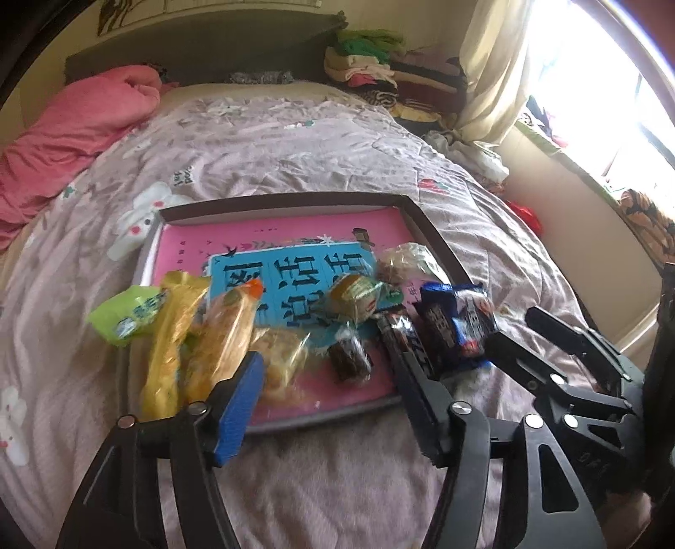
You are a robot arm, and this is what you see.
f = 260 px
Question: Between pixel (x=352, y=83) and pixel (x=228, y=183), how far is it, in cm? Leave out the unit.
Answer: 141.4

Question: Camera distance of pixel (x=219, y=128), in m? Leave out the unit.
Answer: 0.473

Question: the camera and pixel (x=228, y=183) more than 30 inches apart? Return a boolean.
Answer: False

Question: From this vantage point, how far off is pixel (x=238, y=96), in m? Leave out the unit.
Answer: 0.645

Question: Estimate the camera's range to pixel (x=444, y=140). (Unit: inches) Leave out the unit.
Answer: 48.9

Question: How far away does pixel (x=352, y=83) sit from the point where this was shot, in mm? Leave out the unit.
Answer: 1201

